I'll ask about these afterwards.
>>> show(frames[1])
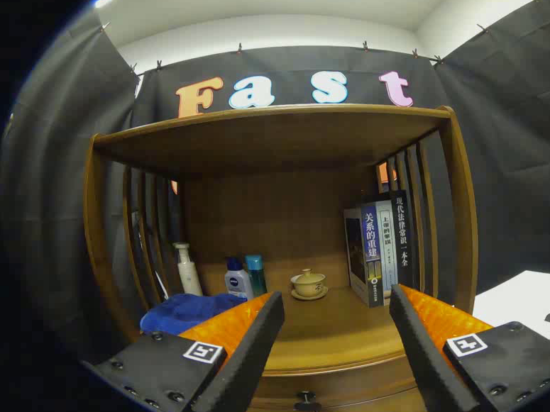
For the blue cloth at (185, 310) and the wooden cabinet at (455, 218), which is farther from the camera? blue cloth
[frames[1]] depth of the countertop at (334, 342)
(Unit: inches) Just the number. 11.6
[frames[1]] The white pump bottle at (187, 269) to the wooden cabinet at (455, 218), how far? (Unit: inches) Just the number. 20.9
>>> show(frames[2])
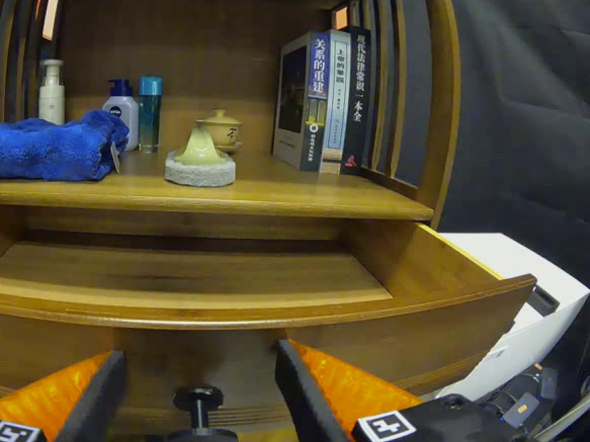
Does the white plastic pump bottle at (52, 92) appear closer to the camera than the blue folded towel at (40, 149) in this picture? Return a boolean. false
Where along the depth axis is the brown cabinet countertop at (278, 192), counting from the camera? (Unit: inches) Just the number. 12.7
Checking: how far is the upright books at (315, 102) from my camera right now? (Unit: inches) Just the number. 17.0
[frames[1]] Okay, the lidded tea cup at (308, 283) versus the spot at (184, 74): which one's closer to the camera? lidded tea cup at (308, 283)
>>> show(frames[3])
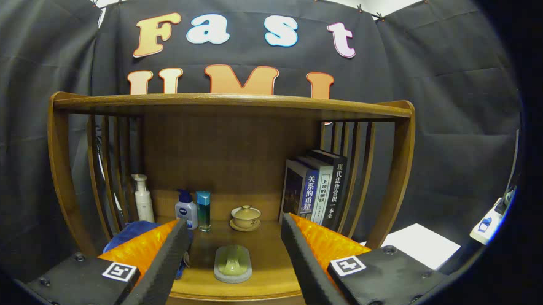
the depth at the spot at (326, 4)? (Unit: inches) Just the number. 36.1
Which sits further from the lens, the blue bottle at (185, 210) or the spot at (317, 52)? spot at (317, 52)
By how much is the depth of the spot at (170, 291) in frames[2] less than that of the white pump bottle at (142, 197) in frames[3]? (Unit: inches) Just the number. 4.6
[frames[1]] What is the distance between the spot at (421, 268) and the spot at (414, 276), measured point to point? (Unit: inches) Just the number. 1.2
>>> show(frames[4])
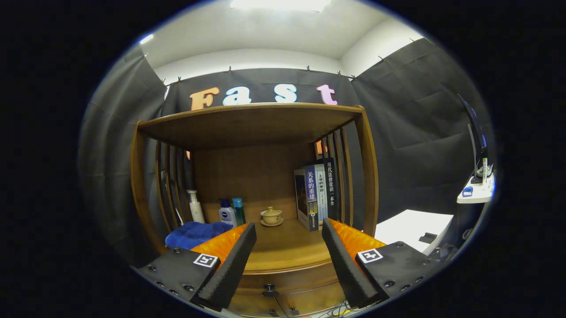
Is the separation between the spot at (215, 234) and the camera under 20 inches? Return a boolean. true
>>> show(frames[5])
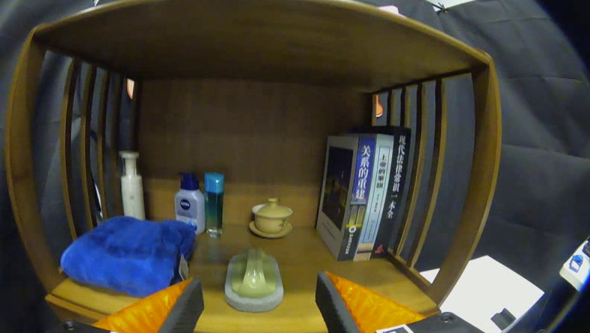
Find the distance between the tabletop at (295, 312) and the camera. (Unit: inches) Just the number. 9.6
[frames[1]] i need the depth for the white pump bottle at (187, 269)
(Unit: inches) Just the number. 19.3
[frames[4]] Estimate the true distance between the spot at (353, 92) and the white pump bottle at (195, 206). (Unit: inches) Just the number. 62.2
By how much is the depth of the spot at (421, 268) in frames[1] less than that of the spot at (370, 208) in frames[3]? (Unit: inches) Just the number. 25.0
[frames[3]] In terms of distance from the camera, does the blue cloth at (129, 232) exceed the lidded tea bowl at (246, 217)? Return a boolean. false
